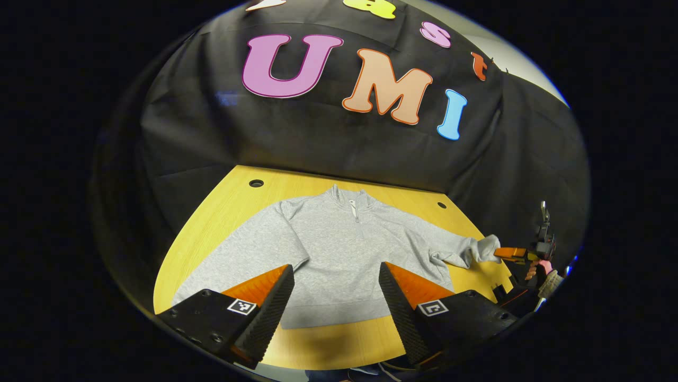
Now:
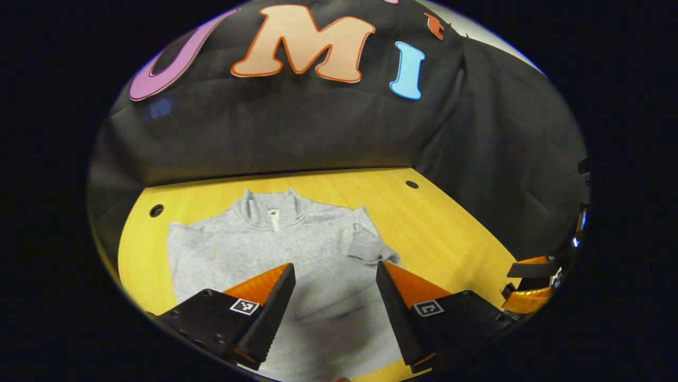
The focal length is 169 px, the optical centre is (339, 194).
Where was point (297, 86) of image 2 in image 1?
[378, 122]
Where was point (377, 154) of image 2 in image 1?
[421, 178]
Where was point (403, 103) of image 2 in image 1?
[445, 142]
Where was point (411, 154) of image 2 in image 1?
[445, 183]
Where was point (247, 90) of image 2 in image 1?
[347, 117]
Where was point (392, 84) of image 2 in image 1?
[439, 127]
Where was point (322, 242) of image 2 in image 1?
[380, 223]
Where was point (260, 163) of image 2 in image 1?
[342, 169]
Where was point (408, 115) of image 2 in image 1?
[448, 152]
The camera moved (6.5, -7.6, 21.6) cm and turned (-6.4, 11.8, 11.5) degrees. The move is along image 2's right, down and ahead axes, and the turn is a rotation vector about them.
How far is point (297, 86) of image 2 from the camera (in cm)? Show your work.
Match in image 1: (378, 122)
Lens distortion: too large to triangulate
Depth ≈ 31.7 cm
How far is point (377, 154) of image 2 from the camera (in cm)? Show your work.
Match in image 1: (421, 178)
Lens distortion: too large to triangulate
Depth ≈ 55.0 cm
